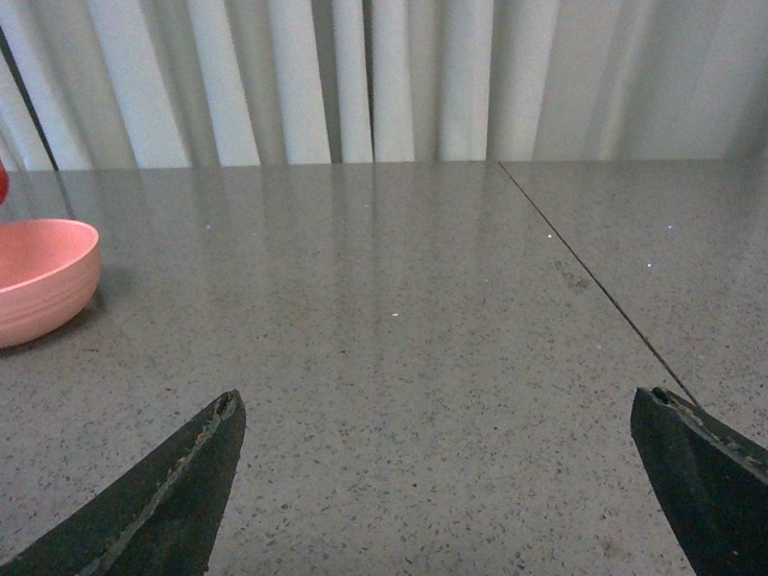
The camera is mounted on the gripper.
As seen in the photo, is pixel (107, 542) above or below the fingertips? below
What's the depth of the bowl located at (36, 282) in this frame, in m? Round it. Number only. 0.30
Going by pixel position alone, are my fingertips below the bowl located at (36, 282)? yes
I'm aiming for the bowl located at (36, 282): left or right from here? left
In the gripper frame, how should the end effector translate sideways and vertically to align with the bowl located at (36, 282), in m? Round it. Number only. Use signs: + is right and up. (-0.23, -0.08)
